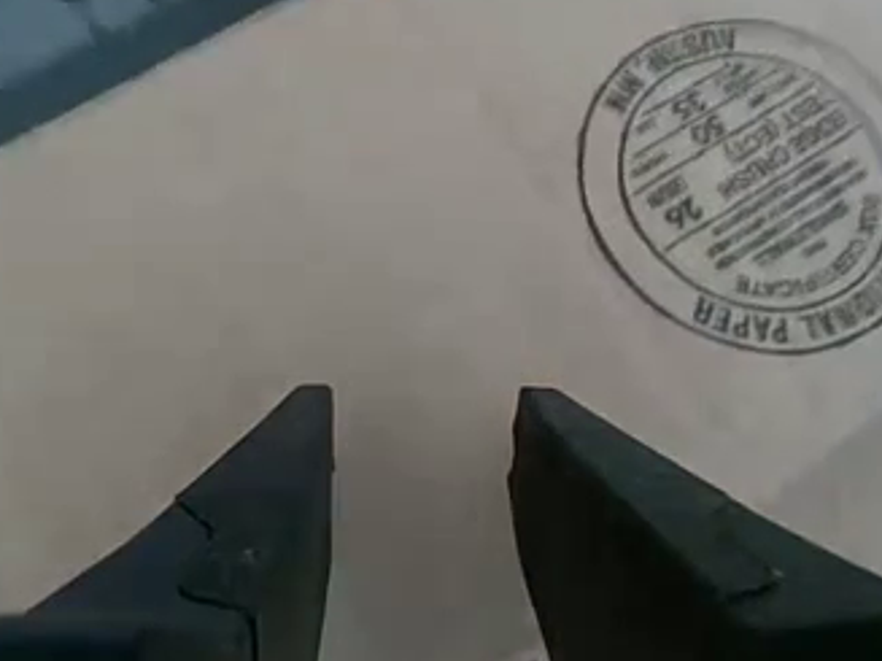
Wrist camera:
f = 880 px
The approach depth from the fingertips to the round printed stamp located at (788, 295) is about 0.027 metres.
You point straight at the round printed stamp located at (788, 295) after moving 0.057 metres to the right and 0.006 metres up.
